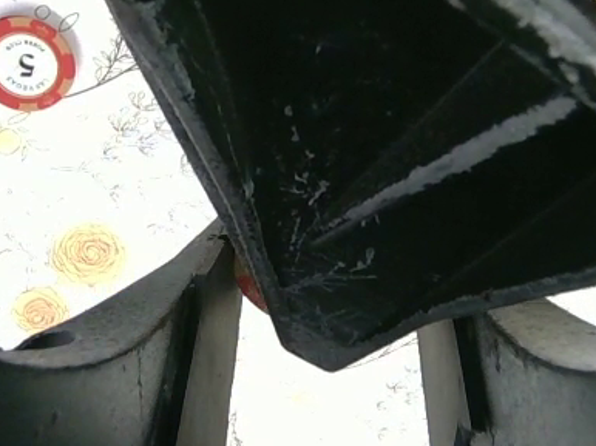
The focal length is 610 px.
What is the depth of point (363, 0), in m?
0.062
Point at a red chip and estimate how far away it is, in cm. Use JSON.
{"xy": [22, 57], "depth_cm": 25.0}
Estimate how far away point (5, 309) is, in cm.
29.6
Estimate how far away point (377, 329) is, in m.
0.075
